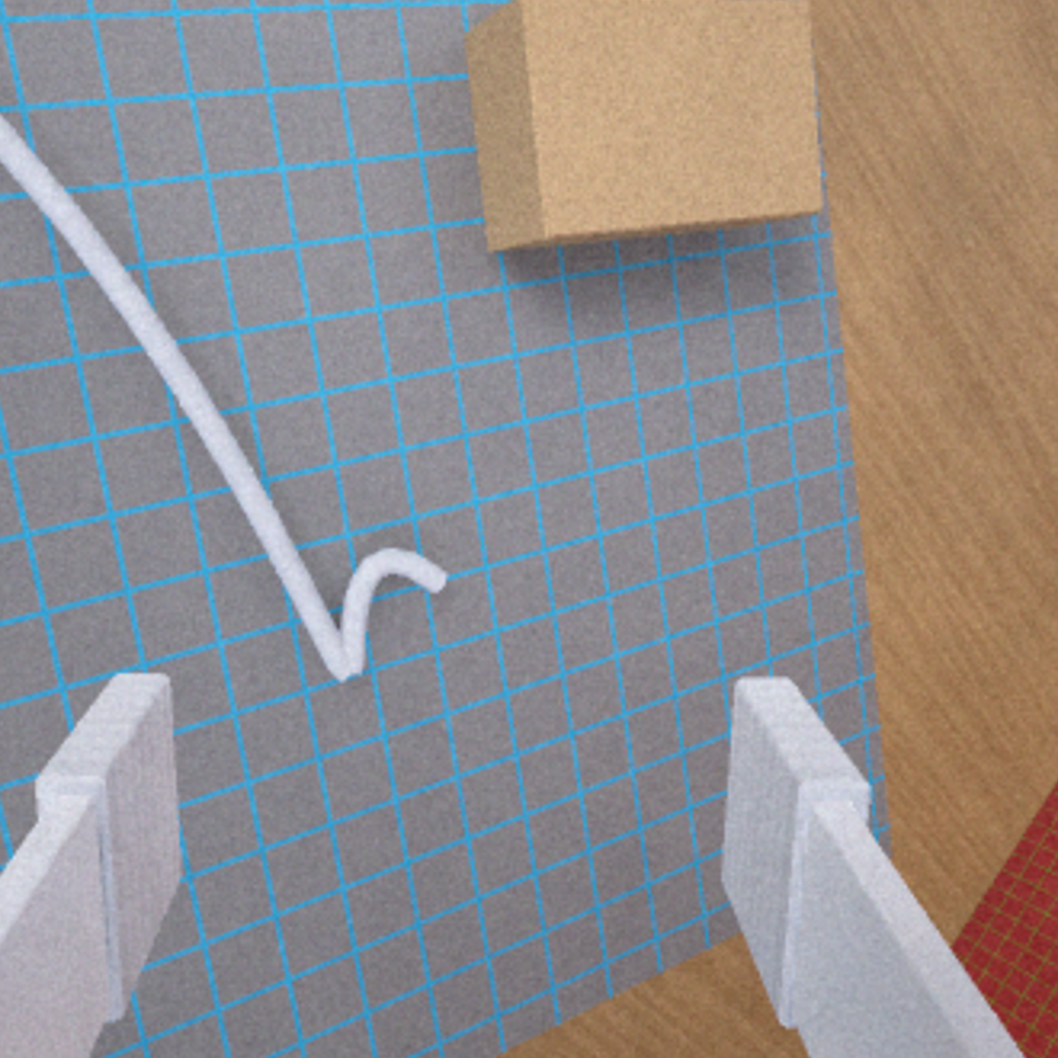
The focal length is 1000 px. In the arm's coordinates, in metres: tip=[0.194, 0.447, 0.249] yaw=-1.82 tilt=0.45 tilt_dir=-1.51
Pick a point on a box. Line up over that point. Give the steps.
Box: pixel (642, 117)
Where the gripper would land: (188, 538)
Offset right in the picture ~ 0.110 m
Offset up in the picture ~ 0.106 m
Picture right, in the arm's axes = (cos(yaw), sin(yaw)) = (cos(-1.82), sin(-1.82)) = (-0.247, -0.969)
Picture up, in the arm's axes = (-sin(yaw), cos(yaw)) = (0.969, -0.247)
Move = offset right * picture right + offset up * picture up = 0.110 * (-0.247, -0.969) + 0.106 * (0.969, -0.247) = (0.076, -0.133) m
Goal = tip + move = (0.194, 0.447) + (0.076, -0.133) = (0.270, 0.314) m
Distance to move = sqrt(0.076**2 + (-0.133)**2) = 0.153 m
Lined up before the move (within 0.02 m)? 0.153 >= 0.02, so no
